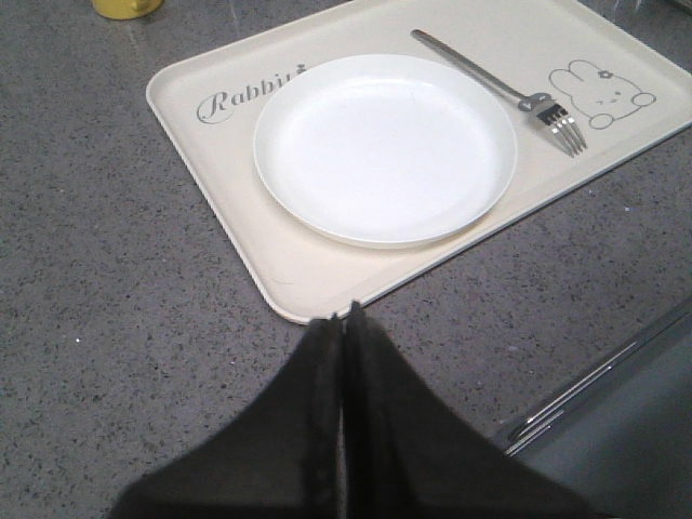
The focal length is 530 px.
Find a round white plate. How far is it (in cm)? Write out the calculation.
Pixel: (385, 150)
Edge pixels: (254, 150), (516, 150)
Size in the image = 516 − 254 = 262 px
Actual size ≈ 18.1 cm
Depth = focal length × actual size ÷ size in the image = 530 × 18.1 ÷ 262 = 36.6 cm
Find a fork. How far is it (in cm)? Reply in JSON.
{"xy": [539, 103], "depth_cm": 41.5}
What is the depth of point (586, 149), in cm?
38.8
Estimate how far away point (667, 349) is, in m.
0.300
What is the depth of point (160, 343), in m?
0.306
